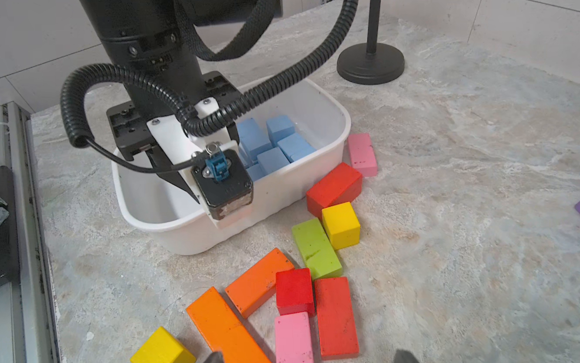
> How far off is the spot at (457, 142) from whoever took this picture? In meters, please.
0.374m
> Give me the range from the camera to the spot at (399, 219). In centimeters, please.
30.8cm
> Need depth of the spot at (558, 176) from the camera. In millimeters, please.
317mm
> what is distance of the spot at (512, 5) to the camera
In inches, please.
18.2in
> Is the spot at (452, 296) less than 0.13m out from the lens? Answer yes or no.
No
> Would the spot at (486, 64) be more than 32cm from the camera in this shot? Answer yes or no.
Yes
